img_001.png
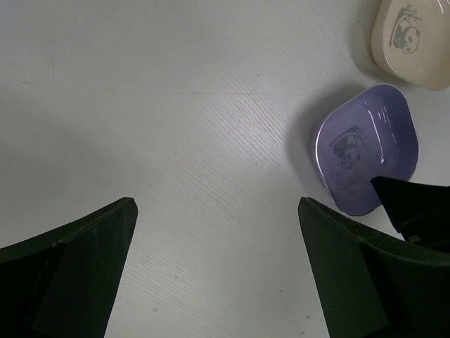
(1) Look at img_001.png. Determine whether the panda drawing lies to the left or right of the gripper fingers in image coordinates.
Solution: Right
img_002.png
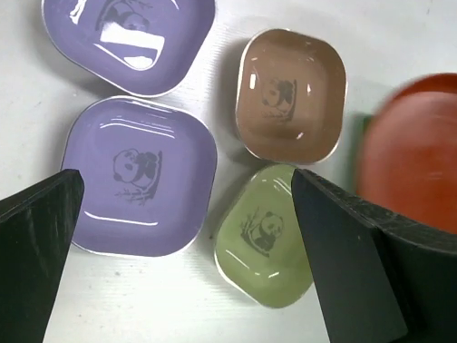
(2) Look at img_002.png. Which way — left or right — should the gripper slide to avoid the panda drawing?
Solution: Right
